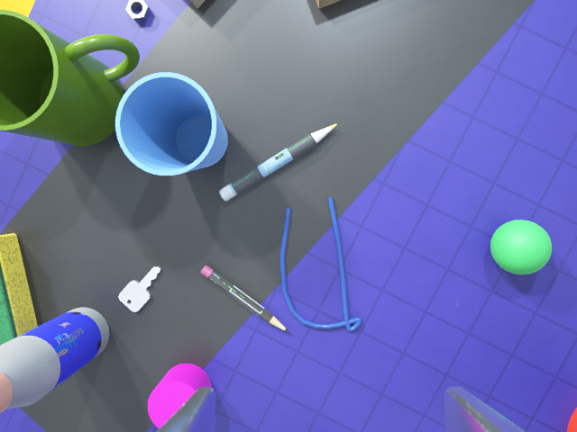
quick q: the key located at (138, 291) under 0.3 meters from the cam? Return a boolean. False
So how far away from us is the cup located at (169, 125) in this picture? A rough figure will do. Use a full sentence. Measured from the camera, the cup located at (169, 125) is 0.36 meters away.
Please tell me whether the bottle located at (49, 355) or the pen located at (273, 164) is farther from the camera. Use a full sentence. Between the bottle located at (49, 355) and the pen located at (273, 164), the more distant from the lens is the pen.
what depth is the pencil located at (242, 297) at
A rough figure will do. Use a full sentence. The z-distance from the camera to the pencil located at (242, 297) is 0.38 meters.
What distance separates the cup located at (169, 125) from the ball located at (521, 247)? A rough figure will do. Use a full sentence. The Euclidean distance from the cup located at (169, 125) to the ball located at (521, 247) measures 0.29 meters.
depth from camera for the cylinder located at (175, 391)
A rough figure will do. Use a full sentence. From the viewpoint of this photo, the cylinder located at (175, 391) is 0.36 meters away.
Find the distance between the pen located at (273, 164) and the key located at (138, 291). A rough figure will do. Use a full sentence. The estimated distance from the key located at (138, 291) to the pen located at (273, 164) is 0.16 meters.
